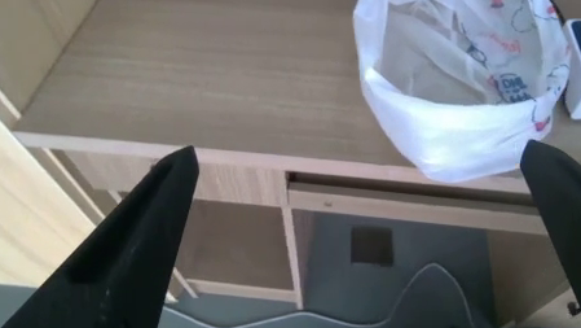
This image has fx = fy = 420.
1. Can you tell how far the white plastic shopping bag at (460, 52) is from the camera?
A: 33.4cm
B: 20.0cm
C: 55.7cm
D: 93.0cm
C: 55.7cm
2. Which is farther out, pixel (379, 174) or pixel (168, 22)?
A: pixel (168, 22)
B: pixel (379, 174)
A: pixel (168, 22)
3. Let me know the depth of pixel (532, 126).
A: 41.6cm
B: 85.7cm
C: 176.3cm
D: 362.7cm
A: 41.6cm
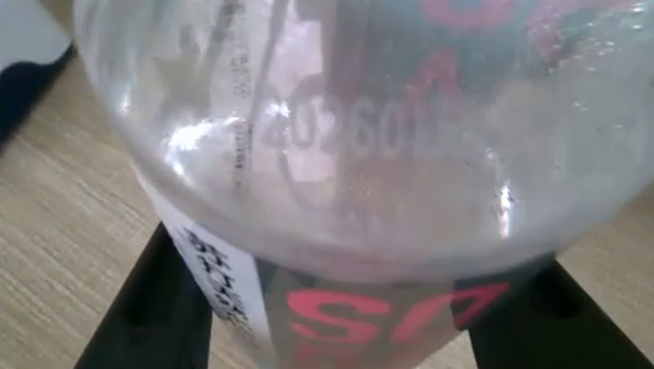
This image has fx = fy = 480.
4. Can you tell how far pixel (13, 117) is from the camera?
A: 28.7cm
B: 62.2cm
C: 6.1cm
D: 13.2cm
A: 28.7cm
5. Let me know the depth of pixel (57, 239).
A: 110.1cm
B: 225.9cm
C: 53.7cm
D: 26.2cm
D: 26.2cm
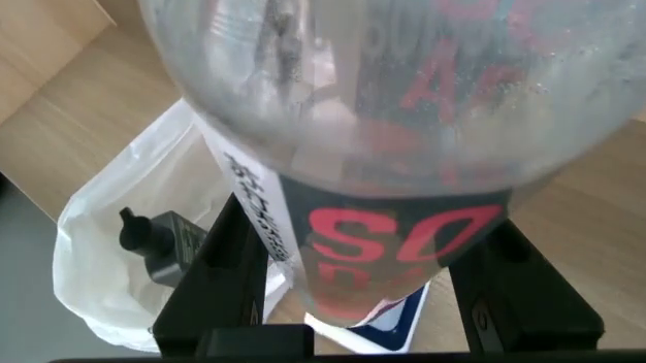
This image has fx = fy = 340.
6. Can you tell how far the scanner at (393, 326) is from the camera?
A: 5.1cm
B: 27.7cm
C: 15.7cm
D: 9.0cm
B: 27.7cm
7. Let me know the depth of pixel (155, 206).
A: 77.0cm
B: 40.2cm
B: 40.2cm
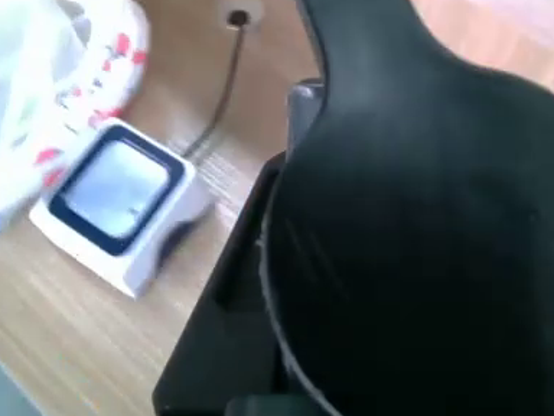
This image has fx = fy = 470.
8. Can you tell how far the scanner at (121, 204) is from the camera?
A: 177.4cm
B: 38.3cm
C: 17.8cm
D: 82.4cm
B: 38.3cm
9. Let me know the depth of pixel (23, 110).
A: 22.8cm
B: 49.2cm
B: 49.2cm
